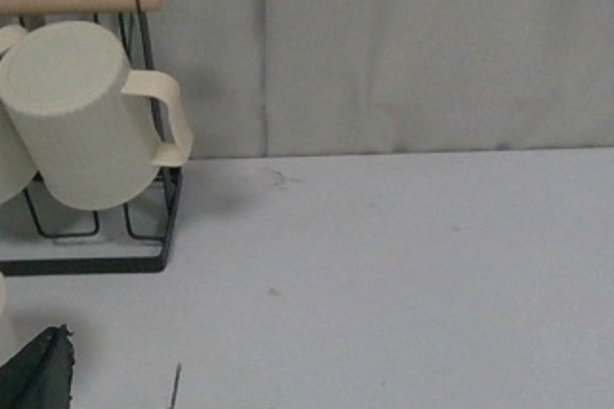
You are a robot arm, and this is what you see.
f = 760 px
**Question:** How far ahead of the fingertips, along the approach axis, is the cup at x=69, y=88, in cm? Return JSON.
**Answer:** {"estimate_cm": 31.6}

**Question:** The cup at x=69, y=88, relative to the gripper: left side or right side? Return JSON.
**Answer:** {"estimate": "left"}

